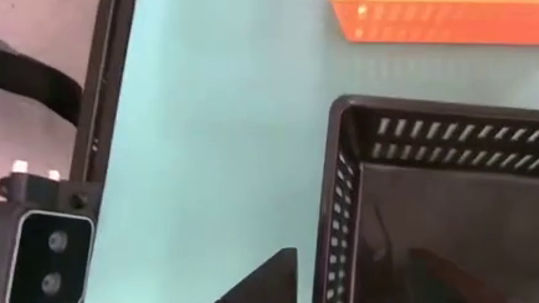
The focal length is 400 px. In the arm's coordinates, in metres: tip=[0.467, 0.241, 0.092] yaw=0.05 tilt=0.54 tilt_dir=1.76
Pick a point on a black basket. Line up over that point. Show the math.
Black basket: at (476, 248)
Going straight down, the gripper lands at: (361, 269)
Error right in the image ≈ 0.057 m
Error up in the image ≈ 0.010 m
Image right, in the arm's axes = (cos(yaw), sin(yaw)) = (cos(0.05), sin(0.05)) = (0.999, 0.050)
Image up, in the arm's axes = (-sin(yaw), cos(yaw)) = (-0.050, 0.999)
Move = error right × image right + error up × image up = 0.057 × (0.999, 0.050) + 0.010 × (-0.050, 0.999) = (0.056, 0.013) m
New position = tip + move = (0.467, 0.241) + (0.056, 0.013) = (0.523, 0.254) m
Distance to move = √(0.056² + 0.013²) = 0.057 m
Lined up to begin with (within 0.02 m)? 0.057 ≥ 0.02, so no
